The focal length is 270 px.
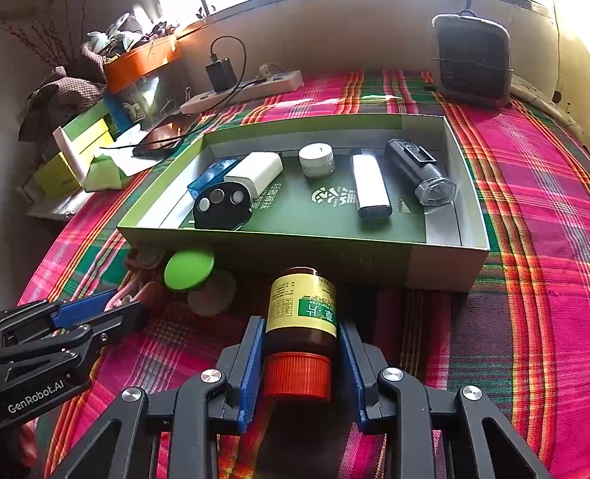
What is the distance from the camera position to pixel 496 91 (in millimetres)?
242

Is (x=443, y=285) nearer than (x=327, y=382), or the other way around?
(x=327, y=382)

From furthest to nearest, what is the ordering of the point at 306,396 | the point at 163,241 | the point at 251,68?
the point at 251,68
the point at 163,241
the point at 306,396

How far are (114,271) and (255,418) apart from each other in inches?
7.23

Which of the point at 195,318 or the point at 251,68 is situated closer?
the point at 195,318

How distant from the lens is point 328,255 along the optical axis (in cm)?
12.7

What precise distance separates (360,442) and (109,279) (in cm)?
22.9

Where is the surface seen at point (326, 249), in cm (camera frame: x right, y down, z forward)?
(1.5, 0.5, 12.5)

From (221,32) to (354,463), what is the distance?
2.519ft

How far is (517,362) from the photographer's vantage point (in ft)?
0.281

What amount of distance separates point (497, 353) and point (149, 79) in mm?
761

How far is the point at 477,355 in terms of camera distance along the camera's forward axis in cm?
9.6

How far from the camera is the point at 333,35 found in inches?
17.40

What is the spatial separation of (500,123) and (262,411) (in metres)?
0.377

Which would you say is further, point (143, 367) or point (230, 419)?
point (143, 367)

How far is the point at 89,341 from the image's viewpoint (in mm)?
96

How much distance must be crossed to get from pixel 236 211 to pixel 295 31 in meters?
0.519

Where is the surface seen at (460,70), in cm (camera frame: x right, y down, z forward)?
(21.7, -23.1, 25.4)

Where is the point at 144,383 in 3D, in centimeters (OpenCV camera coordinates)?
(-9.0, 8.3, 12.4)

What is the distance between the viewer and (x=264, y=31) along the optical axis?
18.73 inches

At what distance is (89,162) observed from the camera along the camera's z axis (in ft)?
1.481

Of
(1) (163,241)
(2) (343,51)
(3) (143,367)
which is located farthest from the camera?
(2) (343,51)

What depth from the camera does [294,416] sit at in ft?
0.329
